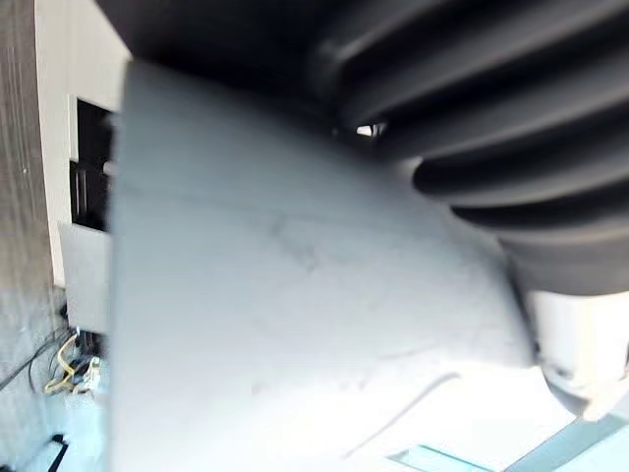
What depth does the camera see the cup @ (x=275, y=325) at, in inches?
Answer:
2.3
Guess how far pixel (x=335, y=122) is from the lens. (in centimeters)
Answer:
6.7
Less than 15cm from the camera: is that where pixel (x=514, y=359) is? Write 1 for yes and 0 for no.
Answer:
1
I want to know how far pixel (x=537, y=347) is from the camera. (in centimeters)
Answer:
9.1
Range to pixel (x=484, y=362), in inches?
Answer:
3.2
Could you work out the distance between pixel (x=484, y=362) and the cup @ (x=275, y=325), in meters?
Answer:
0.059
